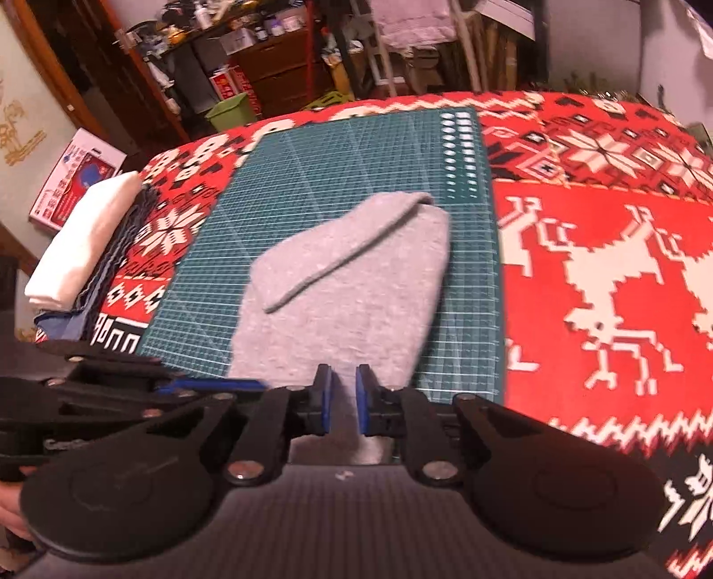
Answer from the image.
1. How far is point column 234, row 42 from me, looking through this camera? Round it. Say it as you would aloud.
One hundred forty-one centimetres.
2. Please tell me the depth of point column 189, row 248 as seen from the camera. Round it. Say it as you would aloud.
Thirty-three centimetres.
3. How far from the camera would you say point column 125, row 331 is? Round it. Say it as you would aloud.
Twenty-nine centimetres.
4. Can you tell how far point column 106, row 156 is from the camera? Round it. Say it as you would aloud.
One hundred thirty centimetres.
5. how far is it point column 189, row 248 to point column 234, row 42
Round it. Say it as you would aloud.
One hundred eighty-two centimetres.
